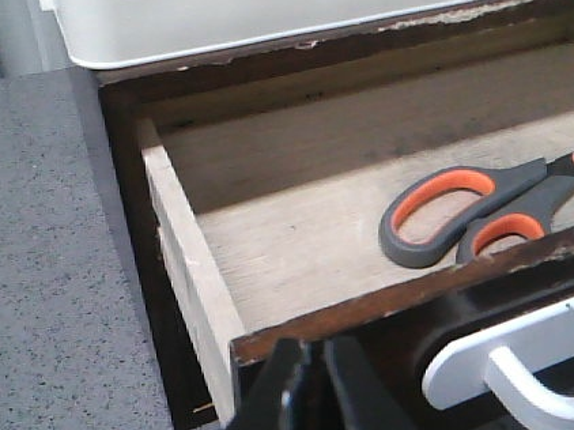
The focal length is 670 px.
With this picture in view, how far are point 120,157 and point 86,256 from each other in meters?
0.249

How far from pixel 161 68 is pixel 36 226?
1.031 ft

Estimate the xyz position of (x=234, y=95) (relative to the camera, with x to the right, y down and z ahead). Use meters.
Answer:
(-0.030, -0.067, 0.379)

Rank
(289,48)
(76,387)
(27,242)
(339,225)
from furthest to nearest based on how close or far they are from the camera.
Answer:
1. (27,242)
2. (76,387)
3. (339,225)
4. (289,48)

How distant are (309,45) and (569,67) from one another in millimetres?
229

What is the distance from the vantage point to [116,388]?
39.8 cm

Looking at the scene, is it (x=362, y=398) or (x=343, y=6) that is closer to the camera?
(x=362, y=398)

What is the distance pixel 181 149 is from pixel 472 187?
151 mm

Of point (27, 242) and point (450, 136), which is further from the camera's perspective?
point (27, 242)

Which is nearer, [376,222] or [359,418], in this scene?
[359,418]

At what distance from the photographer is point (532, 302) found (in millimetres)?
199

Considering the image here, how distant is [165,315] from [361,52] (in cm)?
14.9

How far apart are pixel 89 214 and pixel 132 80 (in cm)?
30.6

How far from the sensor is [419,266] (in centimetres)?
28.2

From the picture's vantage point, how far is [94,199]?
54.9 cm

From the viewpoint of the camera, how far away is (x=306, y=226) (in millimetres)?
307

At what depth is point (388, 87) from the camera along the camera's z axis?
1.323 ft

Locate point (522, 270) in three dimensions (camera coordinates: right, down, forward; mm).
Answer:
(67, 16, 189)

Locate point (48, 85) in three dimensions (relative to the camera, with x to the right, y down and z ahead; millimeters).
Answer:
(-249, -136, 714)

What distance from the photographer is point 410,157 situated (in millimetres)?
348

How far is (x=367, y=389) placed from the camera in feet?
0.304

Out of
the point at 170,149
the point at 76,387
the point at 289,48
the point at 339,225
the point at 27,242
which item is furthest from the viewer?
the point at 27,242

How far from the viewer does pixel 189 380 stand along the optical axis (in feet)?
1.144
